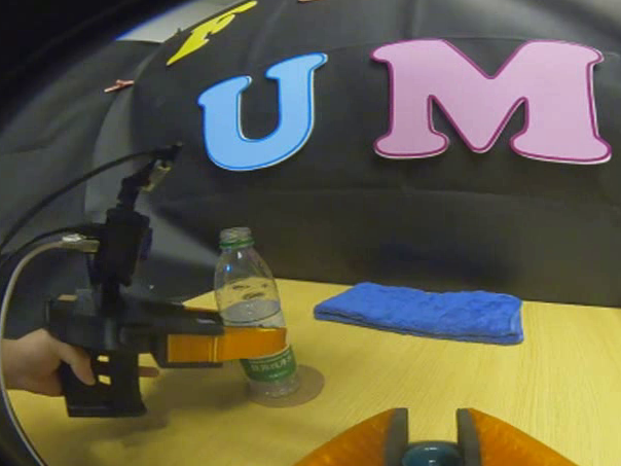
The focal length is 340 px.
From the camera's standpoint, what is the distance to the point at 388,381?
34.9 cm

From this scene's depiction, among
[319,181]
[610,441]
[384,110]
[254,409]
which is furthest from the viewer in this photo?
[319,181]

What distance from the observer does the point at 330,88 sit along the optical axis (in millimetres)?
593

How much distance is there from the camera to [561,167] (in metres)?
0.403

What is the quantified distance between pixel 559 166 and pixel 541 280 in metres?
0.244

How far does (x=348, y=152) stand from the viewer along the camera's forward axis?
0.606m

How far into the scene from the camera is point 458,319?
45.1 cm

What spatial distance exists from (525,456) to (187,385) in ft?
1.417

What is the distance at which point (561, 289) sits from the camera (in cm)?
46.1

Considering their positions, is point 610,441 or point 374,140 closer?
point 610,441

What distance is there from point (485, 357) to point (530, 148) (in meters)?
0.376

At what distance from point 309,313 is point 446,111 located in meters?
0.471

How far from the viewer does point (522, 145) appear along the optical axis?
0.427 m

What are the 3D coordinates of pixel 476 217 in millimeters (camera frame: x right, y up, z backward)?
(278, 37, -509)

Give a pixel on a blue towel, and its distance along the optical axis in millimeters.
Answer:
(423, 313), 497 millimeters

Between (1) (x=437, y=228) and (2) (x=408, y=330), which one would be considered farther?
(1) (x=437, y=228)

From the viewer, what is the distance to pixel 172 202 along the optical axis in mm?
923

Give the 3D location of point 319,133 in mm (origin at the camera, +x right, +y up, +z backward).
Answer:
(4, 221, -626)
